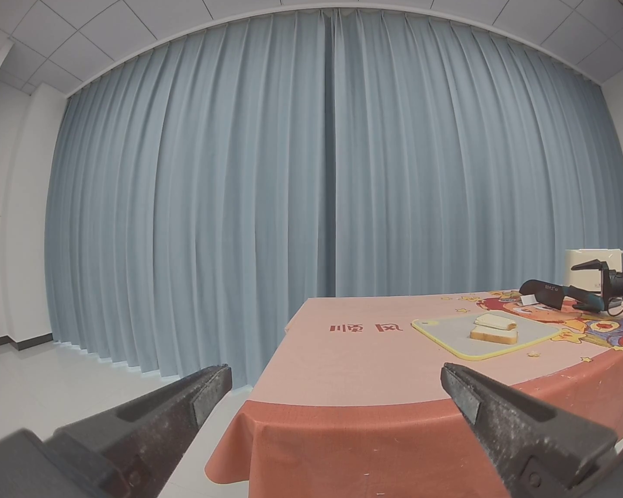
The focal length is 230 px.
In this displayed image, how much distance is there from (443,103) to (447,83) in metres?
0.199

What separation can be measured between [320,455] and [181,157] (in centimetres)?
171.4

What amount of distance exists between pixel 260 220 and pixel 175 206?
61.6 centimetres

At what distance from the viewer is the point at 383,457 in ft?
0.499

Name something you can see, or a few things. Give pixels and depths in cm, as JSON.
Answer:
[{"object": "bread", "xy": [494, 323], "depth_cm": 34.1}]

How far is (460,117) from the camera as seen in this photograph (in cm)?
116.2

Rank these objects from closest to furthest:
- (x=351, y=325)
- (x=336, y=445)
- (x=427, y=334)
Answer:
(x=336, y=445) < (x=427, y=334) < (x=351, y=325)

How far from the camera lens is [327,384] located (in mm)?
233

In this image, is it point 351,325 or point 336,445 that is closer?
point 336,445

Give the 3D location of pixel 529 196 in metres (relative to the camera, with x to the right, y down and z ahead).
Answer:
(1.451, -0.371, 1.098)

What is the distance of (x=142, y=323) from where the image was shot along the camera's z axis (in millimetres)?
1379

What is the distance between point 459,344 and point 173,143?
1.867 m

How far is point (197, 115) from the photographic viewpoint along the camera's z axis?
1383mm

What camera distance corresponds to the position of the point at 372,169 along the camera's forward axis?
1.217 metres

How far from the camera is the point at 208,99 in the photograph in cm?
135.3

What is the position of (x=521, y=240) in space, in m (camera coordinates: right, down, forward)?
(1.353, -0.064, 1.113)

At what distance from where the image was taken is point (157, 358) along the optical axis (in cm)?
137.6

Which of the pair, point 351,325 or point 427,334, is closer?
point 427,334
